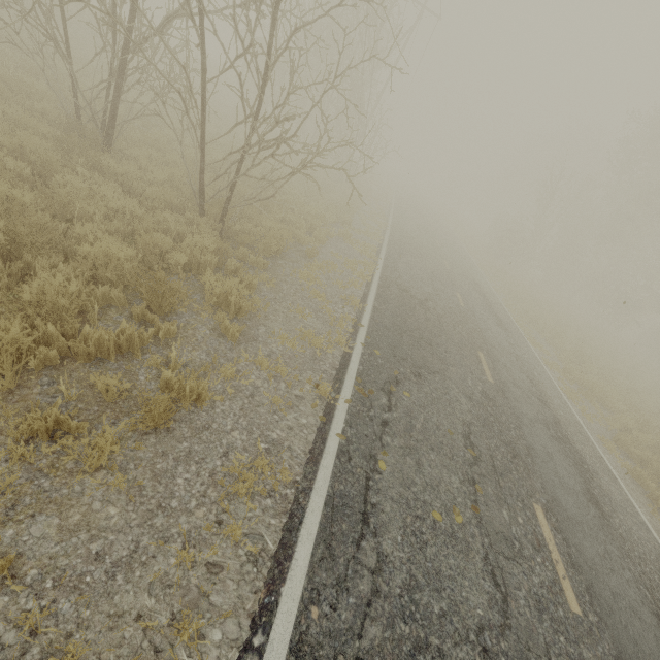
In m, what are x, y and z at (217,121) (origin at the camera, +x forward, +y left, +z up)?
(17.84, 6.11, 11.29)

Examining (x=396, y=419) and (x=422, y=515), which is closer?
(x=422, y=515)

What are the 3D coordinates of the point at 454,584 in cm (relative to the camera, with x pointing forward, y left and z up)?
(370, -139, -285)

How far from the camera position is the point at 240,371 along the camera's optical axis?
4.96 m

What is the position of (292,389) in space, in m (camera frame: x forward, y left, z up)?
(5.19, 0.59, -0.93)

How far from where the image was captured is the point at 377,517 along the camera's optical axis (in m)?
3.93

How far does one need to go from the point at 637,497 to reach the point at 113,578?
36.1 ft

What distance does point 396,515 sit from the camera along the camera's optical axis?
407 cm

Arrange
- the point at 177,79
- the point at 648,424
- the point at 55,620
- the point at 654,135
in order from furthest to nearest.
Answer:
1. the point at 654,135
2. the point at 648,424
3. the point at 177,79
4. the point at 55,620

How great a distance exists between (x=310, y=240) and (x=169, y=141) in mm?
6186

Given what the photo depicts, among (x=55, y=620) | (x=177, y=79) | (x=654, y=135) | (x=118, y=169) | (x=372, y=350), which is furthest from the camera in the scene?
(x=654, y=135)

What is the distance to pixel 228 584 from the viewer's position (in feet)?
9.55

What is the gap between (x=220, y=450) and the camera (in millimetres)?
3854

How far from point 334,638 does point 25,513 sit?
9.06ft

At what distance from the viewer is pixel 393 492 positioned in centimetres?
432

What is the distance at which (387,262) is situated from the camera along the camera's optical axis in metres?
12.8

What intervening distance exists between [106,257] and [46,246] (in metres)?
0.85

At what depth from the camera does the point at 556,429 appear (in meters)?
8.27

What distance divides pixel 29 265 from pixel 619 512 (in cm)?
1132

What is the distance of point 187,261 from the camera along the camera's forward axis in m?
6.06

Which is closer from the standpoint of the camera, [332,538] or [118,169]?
[332,538]

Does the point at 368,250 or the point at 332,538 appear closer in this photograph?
the point at 332,538
